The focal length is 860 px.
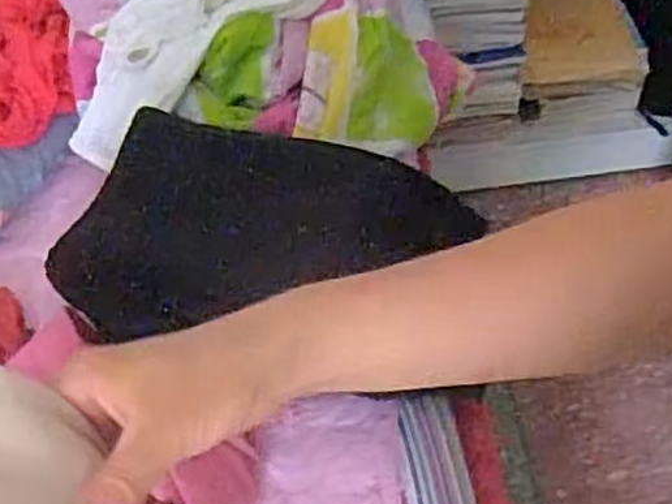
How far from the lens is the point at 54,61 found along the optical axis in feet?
4.007

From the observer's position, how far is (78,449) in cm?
32.9

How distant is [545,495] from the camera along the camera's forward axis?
53.17 inches

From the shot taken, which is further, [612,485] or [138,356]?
[612,485]

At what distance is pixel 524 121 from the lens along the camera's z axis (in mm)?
1628

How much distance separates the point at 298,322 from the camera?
1.187ft

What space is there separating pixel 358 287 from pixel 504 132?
1.316 meters

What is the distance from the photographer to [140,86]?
1.127 m

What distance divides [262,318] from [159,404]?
0.057 metres

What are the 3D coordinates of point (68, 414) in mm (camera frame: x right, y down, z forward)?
(-107, 65, 334)

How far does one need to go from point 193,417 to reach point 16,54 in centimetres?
107.1

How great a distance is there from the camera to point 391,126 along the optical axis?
115.0cm

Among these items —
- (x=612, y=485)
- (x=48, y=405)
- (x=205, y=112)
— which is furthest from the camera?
(x=612, y=485)

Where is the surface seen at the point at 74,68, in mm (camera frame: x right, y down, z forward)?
(-379, -267, 1208)

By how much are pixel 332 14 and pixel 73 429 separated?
2.982ft

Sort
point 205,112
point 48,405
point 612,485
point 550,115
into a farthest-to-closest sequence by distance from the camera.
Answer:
point 550,115 > point 612,485 > point 205,112 > point 48,405

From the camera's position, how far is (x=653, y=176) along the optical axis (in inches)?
70.64

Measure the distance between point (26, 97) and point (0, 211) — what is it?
6.90 inches

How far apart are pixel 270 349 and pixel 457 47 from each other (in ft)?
4.028

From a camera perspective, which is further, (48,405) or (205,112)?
(205,112)

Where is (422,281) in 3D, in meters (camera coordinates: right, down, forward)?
(0.037, 0.013, 0.387)

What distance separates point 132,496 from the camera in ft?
1.057
